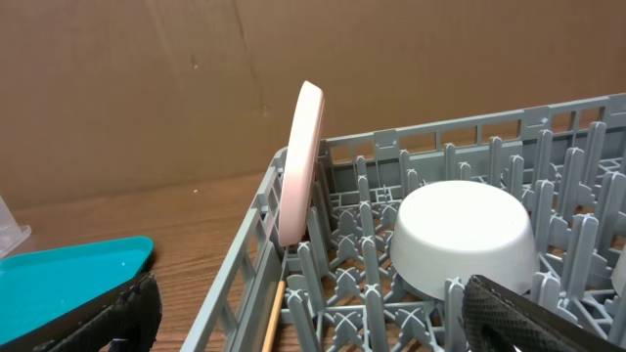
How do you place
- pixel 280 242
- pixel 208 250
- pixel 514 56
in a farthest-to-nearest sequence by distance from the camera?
pixel 514 56 > pixel 208 250 > pixel 280 242

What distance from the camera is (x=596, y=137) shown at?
14.15 inches

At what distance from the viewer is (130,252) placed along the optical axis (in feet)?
1.533

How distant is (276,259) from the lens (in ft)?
1.099

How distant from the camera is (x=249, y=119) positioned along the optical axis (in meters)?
0.607

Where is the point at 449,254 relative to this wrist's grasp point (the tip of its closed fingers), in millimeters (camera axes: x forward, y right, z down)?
(134, 101, 23)

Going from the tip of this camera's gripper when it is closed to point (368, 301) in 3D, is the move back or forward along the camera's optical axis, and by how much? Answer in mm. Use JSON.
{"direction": "forward", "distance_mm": 111}

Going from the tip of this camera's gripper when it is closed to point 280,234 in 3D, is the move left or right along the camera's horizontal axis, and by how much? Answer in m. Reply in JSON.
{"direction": "left", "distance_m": 0.027}

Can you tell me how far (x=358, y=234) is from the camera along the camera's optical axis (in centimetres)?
39.0

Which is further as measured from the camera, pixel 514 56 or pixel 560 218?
pixel 514 56

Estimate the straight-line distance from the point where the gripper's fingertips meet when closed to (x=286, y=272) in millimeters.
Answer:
267

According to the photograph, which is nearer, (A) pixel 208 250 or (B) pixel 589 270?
(B) pixel 589 270

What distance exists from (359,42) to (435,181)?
268 mm

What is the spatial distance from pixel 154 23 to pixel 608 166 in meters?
0.709

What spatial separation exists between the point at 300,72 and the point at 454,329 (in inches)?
18.43

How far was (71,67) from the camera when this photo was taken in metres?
0.585

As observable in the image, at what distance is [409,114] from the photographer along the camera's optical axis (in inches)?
23.03

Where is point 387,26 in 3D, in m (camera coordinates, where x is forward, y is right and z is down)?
(0.526, 0.129, -0.246)

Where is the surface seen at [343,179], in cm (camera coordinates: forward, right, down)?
(45.7, 4.8, 0.7)

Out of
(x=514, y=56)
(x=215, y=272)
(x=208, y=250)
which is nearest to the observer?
(x=215, y=272)

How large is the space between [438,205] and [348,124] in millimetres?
354

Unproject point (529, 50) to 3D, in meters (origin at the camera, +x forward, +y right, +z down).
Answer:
(0.526, 0.367, -0.208)

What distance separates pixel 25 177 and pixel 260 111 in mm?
567

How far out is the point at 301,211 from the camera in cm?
28.3

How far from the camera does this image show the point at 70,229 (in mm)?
595

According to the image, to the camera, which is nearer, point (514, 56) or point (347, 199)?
point (347, 199)

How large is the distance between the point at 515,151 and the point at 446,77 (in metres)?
0.203
